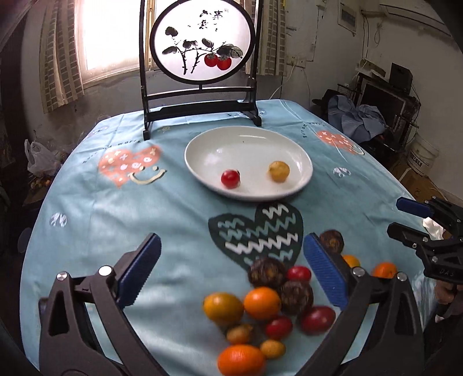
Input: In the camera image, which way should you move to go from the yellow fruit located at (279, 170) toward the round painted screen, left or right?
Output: left
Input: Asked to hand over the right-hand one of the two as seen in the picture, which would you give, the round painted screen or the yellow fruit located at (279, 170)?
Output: the yellow fruit
